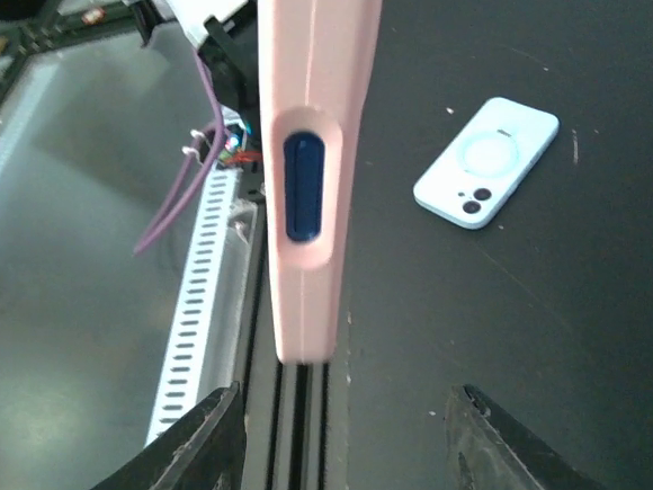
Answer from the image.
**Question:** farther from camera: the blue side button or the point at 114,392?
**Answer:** The point at 114,392, by depth.

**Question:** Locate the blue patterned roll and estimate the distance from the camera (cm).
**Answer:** I can't tell, because I don't see any blue patterned roll.

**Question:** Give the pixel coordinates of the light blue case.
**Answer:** 485,162

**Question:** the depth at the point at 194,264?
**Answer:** 44.9 centimetres from the camera.

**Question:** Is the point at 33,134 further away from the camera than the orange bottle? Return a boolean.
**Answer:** No orange bottle in view, so I can't say.

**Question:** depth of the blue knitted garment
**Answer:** No blue knitted garment in view, so I can't say.

